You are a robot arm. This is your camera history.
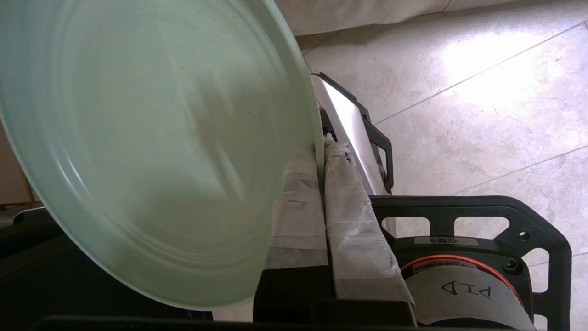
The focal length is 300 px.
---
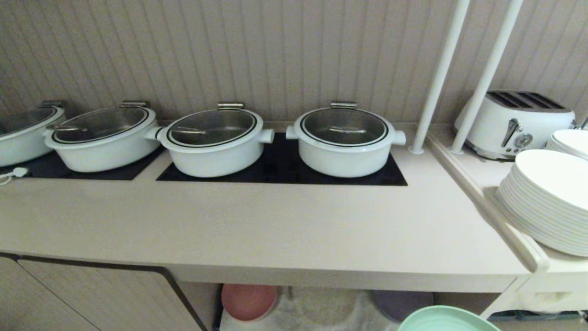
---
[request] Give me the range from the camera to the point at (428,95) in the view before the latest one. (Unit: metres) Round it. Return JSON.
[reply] {"answer_m": 0.94}
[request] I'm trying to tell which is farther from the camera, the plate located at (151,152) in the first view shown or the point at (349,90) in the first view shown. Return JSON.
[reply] {"answer": "point at (349,90) in the first view shown"}
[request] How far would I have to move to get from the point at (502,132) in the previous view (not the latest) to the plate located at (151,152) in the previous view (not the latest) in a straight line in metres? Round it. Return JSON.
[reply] {"answer_m": 1.02}
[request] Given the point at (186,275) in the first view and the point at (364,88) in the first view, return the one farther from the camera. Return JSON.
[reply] {"answer": "point at (364,88) in the first view"}
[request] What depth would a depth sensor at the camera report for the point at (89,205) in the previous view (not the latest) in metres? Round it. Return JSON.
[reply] {"answer_m": 0.20}
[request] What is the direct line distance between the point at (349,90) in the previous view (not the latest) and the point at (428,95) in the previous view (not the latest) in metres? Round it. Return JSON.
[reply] {"answer_m": 0.25}
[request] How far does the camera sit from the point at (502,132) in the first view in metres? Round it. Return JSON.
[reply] {"answer_m": 0.90}
